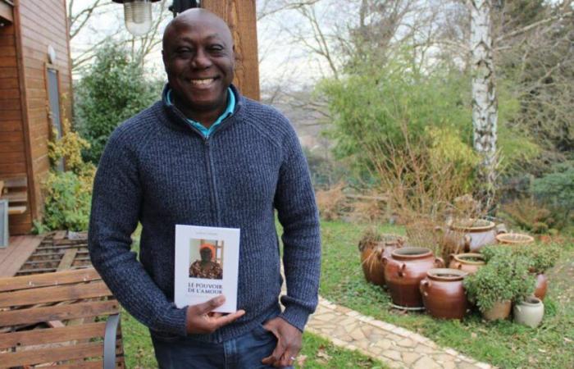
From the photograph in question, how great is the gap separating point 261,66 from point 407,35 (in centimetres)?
532

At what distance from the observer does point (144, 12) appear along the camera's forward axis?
4426 mm

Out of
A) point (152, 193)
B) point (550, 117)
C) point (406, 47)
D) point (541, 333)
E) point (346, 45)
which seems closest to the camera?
point (152, 193)

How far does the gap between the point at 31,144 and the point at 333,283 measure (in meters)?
4.09

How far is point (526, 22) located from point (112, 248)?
14.7 m

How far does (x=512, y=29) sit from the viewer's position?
14.1 meters

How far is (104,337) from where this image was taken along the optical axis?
2.25m

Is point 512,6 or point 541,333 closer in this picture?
point 541,333

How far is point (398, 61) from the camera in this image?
35.4 ft

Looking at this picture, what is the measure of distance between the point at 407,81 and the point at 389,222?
3599 mm

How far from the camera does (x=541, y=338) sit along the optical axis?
14.4 feet

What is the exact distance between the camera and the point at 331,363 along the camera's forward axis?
389 centimetres

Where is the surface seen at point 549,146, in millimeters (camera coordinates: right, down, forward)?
(6159, -894, 13102)

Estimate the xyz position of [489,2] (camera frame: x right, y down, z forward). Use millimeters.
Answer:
(3165, -2845, 8719)

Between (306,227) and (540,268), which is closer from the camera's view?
(306,227)

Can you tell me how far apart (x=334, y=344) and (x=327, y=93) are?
7.53 metres

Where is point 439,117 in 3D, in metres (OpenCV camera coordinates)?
(2.68, -1.18, 9.86)

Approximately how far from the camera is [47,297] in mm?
2592

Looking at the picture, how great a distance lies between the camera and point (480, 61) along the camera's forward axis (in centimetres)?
878

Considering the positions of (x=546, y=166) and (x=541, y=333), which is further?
(x=546, y=166)

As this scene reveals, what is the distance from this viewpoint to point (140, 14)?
14.6 ft

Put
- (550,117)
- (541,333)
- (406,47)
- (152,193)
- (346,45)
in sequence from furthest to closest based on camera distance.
(346,45)
(550,117)
(406,47)
(541,333)
(152,193)

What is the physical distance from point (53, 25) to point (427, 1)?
34.2 ft
